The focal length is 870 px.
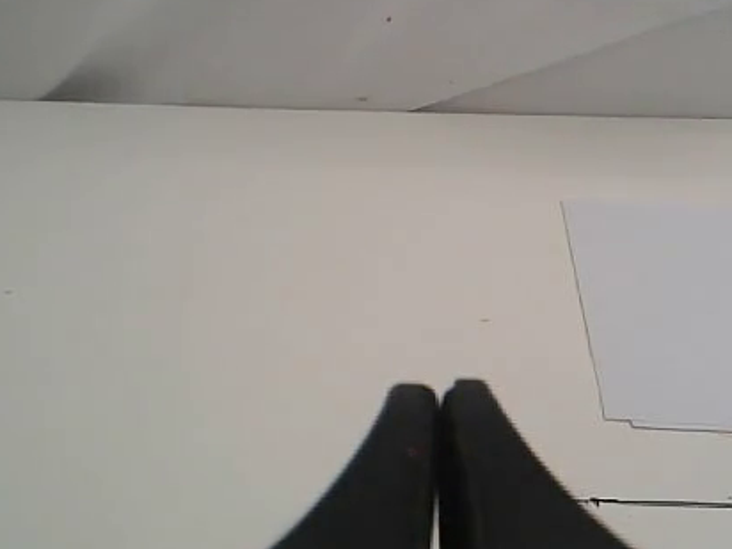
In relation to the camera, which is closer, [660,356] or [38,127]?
[660,356]

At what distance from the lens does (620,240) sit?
53.0cm

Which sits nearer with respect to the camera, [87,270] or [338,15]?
[87,270]

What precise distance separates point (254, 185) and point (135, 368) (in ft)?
0.625

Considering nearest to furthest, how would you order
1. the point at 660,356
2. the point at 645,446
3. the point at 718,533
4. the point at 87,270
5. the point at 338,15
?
the point at 718,533
the point at 645,446
the point at 660,356
the point at 87,270
the point at 338,15

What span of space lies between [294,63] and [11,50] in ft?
0.681

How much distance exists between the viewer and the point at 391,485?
0.088 m

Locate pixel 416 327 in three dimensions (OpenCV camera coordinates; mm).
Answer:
(27, 28, 457)

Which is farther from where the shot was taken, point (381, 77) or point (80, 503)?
point (381, 77)

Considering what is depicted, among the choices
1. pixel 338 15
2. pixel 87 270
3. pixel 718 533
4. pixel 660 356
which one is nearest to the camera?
pixel 718 533

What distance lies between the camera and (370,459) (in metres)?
0.094

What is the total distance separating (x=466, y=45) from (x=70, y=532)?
1.496 feet

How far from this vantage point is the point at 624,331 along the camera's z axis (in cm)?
45.4

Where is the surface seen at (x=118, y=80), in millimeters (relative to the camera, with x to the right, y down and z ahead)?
(-190, -150, 689)

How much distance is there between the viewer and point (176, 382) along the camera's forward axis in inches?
16.67

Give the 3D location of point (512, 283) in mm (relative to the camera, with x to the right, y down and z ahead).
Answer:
(83, 5, 491)

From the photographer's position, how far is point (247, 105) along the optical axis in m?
0.700

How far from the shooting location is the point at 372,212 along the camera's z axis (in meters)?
0.557

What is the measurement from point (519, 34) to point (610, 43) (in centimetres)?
7.1

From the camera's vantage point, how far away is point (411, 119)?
0.678 metres

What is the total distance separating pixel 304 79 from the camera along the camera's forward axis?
2.249ft

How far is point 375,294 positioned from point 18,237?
215 millimetres

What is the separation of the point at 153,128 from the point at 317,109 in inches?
4.98
